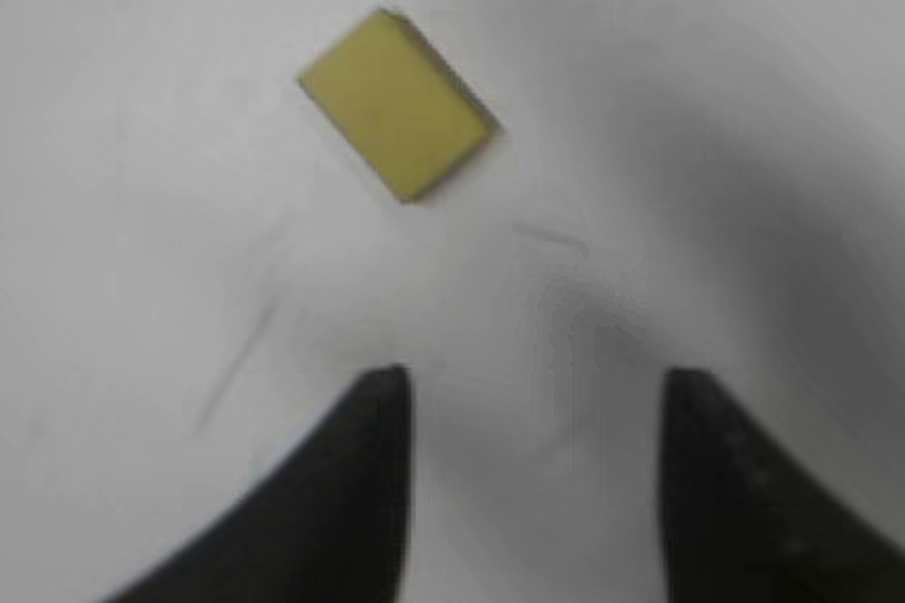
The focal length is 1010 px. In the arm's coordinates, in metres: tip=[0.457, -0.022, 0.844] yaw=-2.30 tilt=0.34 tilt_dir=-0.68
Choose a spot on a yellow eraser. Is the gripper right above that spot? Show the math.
Yellow eraser: pixel (399, 104)
Spot straight below the gripper: (532, 321)
Error right in the image ≈ -0.025 m
Error up in the image ≈ 0.042 m
Image right, in the arm's axes = (cos(yaw), sin(yaw)) = (cos(-2.30), sin(-2.30)) = (-0.666, -0.746)
Image up, in the arm's axes = (-sin(yaw), cos(yaw)) = (0.746, -0.666)
Move = error right × image right + error up × image up = -0.025 × (-0.666, -0.746) + 0.042 × (0.746, -0.666) = (0.048, -0.009) m
Target = tip + move = (0.457, -0.022) + (0.048, -0.009) = (0.505, -0.031) m
Length of the move = √(0.048² + (-0.009)²) = 0.049 m
Lined up (within 0.02 m)? 0.049 ≥ 0.02, so no
